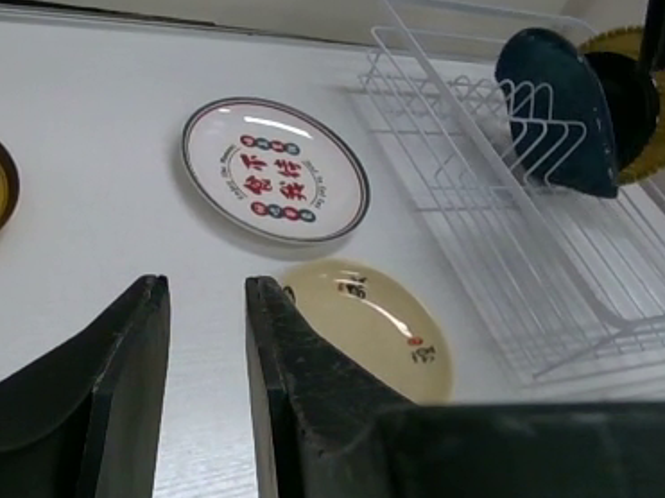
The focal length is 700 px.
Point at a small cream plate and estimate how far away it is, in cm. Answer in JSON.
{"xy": [355, 307], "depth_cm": 55.2}
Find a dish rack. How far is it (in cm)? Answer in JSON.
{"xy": [542, 271], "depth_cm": 66.5}
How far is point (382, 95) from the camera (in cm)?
78.6
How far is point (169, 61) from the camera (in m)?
0.698
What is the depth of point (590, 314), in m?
0.645
